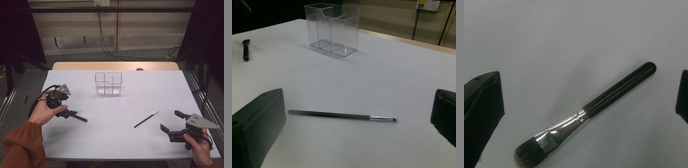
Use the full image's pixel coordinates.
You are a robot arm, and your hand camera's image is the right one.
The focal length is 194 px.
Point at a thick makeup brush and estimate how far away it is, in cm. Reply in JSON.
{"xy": [584, 115], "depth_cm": 16.7}
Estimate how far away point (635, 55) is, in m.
0.182
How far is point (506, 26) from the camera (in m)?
0.195
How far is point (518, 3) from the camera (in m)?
0.202
